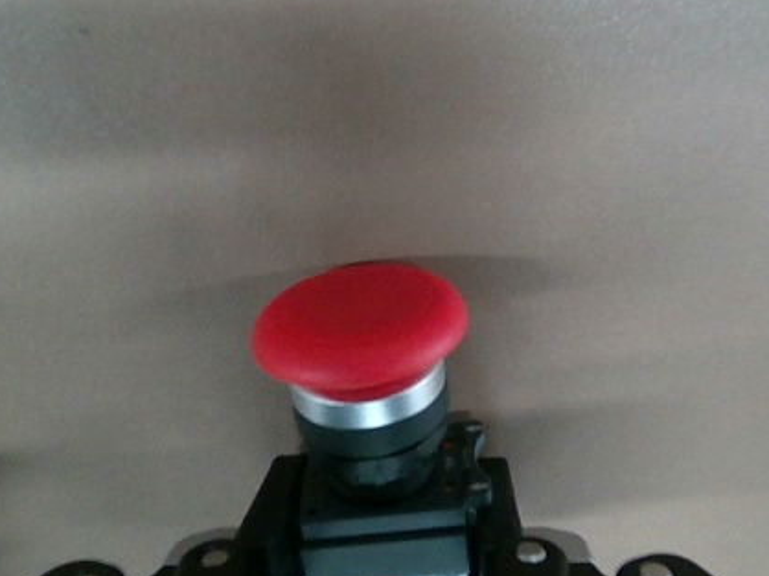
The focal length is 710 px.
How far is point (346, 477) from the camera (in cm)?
13.3
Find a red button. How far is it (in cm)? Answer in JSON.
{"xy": [355, 332], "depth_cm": 12.7}
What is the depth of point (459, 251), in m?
0.146
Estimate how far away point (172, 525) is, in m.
0.166
